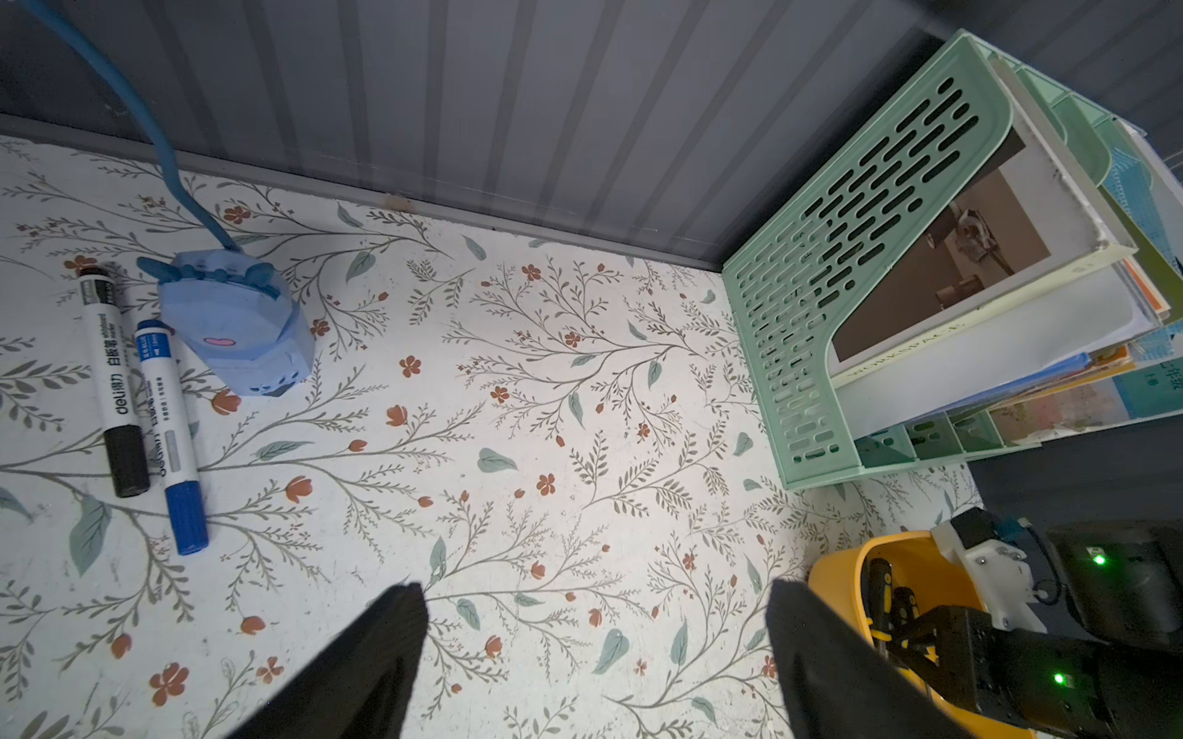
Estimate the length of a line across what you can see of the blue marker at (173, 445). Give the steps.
True size ≈ 13.9 cm
Opposite edges: (152, 320), (192, 552)
Size in pixels = √((192 - 152)² + (552 - 320)²) = 235 px
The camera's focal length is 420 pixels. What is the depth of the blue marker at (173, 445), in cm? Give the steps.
Depth = focal length × true size / size in pixels = 420 × 13.9 / 235 = 24.8 cm
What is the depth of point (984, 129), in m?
0.273
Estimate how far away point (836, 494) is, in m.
0.447
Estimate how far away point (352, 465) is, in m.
0.289
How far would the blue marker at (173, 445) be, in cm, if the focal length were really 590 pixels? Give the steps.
Depth = focal length × true size / size in pixels = 590 × 13.9 / 235 = 34.9 cm
